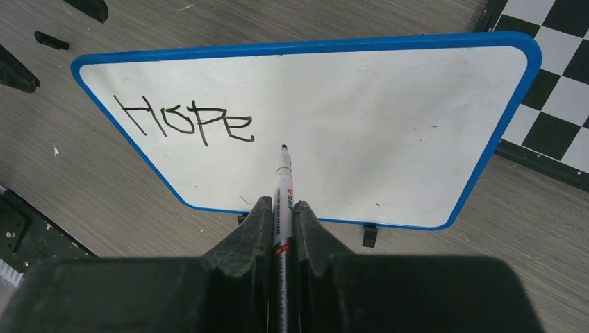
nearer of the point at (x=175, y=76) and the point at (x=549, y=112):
point at (x=175, y=76)
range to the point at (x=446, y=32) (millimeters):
314
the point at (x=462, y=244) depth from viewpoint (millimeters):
319
